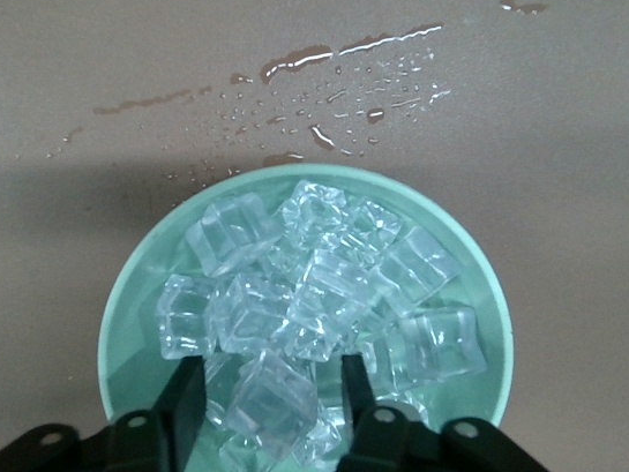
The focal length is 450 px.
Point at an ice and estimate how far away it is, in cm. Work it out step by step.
Pixel: (236, 230)
Edge pixels: (194, 252), (266, 214)
Apparent span = sqrt((266 - 194)**2 + (252 - 214)**2) = 81 px
True span ~ 2.7 cm
Distance from the camera = focal length * true span / apparent span = 450 * 2.7 / 81 = 15.0 cm
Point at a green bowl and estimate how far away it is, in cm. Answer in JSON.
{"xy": [133, 369], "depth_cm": 15.1}
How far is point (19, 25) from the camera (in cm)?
17.2
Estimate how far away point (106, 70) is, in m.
0.176
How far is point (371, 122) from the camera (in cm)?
18.2
